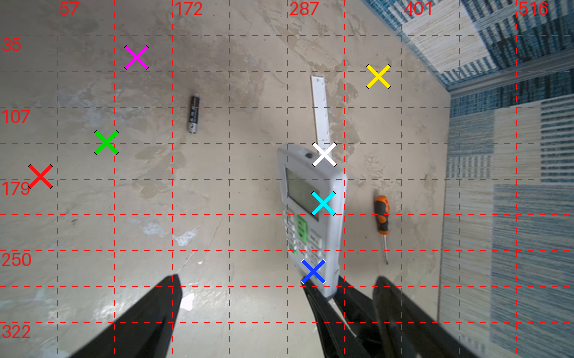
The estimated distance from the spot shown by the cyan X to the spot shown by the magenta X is 234 mm.
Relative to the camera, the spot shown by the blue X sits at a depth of 172 mm.
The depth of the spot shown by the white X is 348 mm.
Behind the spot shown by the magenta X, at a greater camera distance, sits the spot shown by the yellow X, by 237 mm.
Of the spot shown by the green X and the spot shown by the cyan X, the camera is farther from the spot shown by the green X.
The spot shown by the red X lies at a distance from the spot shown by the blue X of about 247 mm.
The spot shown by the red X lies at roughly 172 mm from the camera.
